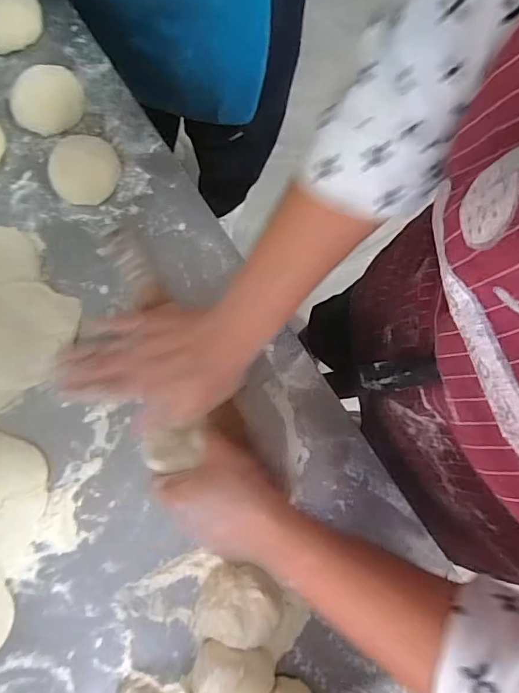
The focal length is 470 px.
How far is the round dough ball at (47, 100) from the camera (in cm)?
46.5
